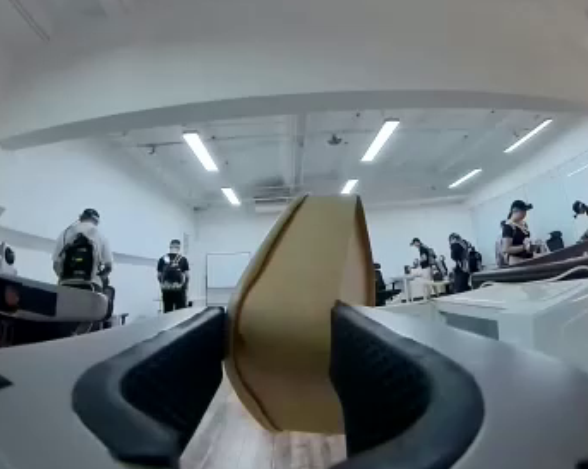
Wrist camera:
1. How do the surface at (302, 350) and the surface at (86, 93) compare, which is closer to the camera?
The surface at (302, 350)
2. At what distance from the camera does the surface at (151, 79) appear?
130 cm
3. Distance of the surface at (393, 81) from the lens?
134 cm
